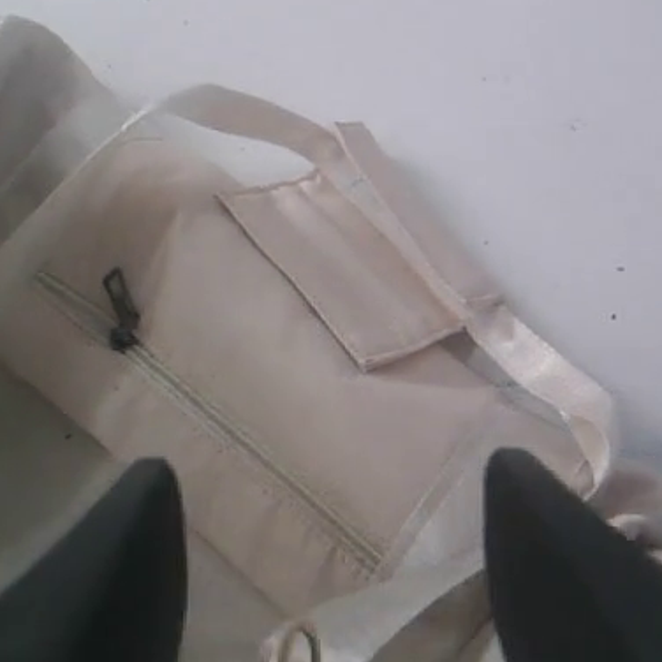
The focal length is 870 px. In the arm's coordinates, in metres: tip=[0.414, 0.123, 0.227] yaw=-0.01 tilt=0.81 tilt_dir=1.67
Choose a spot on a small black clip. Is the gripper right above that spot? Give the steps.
Small black clip: pixel (124, 337)
Going straight down, the gripper lands at: (375, 642)
Error right in the picture: about -0.096 m
Error up in the picture: about 0.110 m
Picture right, in the arm's axes = (cos(yaw), sin(yaw)) = (cos(-0.01), sin(-0.01)) = (1.000, -0.010)
Picture up, in the arm's axes = (-sin(yaw), cos(yaw)) = (0.010, 1.000)
Move = error right * picture right + error up * picture up = -0.096 * (1.000, -0.010) + 0.110 * (0.010, 1.000) = (-0.095, 0.111) m
Goal = tip + move = (0.414, 0.123) + (-0.095, 0.111) = (0.319, 0.234) m
Length of the move = sqrt((-0.095)^2 + 0.111^2) = 0.146 m
Lined up (within 0.02 m)? 0.146 >= 0.02, so no
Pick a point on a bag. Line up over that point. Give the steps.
Bag: pixel (25, 307)
Going straight down, the gripper lands at: (375, 642)
Error right in the picture: about -0.136 m
Error up in the picture: about 0.123 m
Picture right, in the arm's axes = (cos(yaw), sin(yaw)) = (cos(-0.01), sin(-0.01)) = (1.000, -0.010)
Picture up, in the arm's axes = (-sin(yaw), cos(yaw)) = (0.010, 1.000)
Move = error right * picture right + error up * picture up = -0.136 * (1.000, -0.010) + 0.123 * (0.010, 1.000) = (-0.135, 0.124) m
Goal = tip + move = (0.414, 0.123) + (-0.135, 0.124) = (0.279, 0.247) m
Length of the move = sqrt((-0.135)^2 + 0.124^2) = 0.183 m
Lined up to begin with (within 0.02 m)? 0.183 >= 0.02, so no
